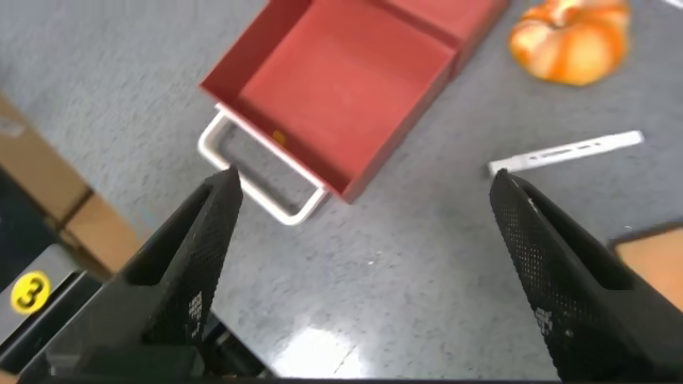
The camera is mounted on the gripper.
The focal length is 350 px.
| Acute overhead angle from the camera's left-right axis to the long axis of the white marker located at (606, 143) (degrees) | 11° |
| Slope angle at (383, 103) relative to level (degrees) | 5° |
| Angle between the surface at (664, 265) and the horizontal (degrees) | 1° |
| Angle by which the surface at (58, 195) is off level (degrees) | 13° |
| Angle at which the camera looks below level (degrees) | 74° |
